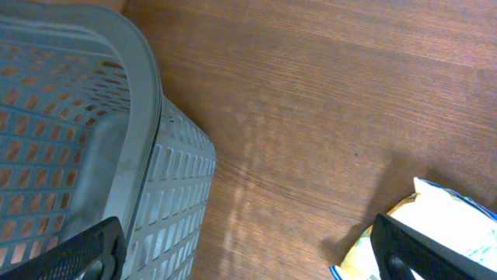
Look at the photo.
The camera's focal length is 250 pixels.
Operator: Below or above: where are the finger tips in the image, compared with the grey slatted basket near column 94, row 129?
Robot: below
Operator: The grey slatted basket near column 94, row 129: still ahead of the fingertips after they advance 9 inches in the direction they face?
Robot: yes
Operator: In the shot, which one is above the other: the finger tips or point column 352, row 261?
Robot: the finger tips
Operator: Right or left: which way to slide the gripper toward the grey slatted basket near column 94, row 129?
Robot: left
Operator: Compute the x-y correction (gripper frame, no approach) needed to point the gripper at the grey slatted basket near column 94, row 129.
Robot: 10.5 inches to the left; 3.9 inches down
